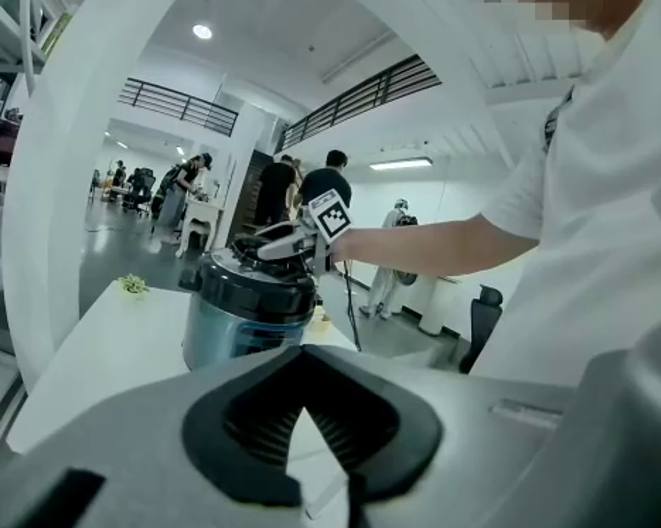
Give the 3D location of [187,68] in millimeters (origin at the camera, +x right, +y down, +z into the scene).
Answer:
(-3873, -5585, 3766)

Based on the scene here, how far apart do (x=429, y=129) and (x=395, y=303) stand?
8.027 ft

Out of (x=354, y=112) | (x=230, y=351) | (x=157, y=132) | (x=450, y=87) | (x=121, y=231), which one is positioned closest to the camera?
(x=230, y=351)

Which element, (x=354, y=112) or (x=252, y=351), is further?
(x=354, y=112)

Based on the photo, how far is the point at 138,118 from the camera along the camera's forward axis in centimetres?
350.1

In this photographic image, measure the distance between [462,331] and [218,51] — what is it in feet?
27.693

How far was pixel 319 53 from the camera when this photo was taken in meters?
4.368

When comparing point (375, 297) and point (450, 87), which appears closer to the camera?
point (450, 87)

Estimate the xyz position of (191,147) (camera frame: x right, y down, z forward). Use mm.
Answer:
(-3908, -3334, 4781)

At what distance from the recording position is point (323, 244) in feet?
1.324

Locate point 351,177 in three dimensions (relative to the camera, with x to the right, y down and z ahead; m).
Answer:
(0.541, -2.032, 4.848)

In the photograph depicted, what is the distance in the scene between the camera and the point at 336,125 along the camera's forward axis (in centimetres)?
343.0

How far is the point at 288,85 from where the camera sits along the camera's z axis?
16.878 feet

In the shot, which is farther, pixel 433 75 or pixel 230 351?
pixel 433 75

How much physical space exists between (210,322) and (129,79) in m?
7.602

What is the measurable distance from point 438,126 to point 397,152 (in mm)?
1217

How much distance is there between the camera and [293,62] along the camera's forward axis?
4864 mm

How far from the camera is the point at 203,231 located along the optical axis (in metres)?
2.560

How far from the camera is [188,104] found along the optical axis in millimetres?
4129

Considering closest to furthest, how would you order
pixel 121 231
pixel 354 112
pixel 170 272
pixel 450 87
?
pixel 450 87 < pixel 170 272 < pixel 121 231 < pixel 354 112

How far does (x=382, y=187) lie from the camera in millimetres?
4117

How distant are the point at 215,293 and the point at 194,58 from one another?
7.756 m

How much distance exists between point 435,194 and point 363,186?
1.686 m
